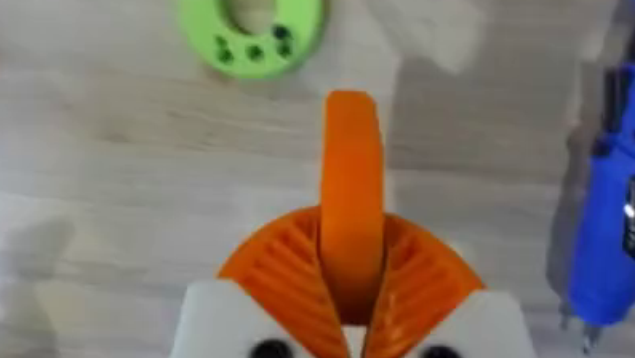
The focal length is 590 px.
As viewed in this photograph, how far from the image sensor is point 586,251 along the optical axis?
339mm

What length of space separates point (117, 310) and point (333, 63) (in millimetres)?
248

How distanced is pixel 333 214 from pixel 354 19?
8.62 inches

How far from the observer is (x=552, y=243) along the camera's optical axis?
377mm

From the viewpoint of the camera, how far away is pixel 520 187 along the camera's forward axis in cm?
37.3

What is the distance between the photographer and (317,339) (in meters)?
0.150

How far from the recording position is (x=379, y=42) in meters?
0.366

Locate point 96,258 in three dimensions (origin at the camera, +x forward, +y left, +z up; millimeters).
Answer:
(440, 163, -59)

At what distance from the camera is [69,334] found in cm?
46.1

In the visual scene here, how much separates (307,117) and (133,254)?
167mm

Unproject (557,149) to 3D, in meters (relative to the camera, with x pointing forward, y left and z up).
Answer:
(0.363, -0.151, 0.019)

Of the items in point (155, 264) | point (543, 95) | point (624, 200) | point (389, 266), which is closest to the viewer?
point (389, 266)

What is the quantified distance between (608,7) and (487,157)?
11.2cm

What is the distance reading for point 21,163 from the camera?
43.1 cm

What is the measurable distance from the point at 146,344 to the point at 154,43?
0.224 m

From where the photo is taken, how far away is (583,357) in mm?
390

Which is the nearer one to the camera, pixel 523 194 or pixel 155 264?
pixel 523 194

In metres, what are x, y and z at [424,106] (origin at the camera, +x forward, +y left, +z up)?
(0.371, -0.068, 0.046)

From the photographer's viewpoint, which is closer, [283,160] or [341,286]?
[341,286]

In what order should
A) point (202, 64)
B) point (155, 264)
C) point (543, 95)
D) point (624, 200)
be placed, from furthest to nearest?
point (155, 264)
point (202, 64)
point (543, 95)
point (624, 200)

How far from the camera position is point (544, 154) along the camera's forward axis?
36.5cm

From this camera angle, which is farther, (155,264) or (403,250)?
(155,264)

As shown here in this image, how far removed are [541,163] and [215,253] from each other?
231 millimetres
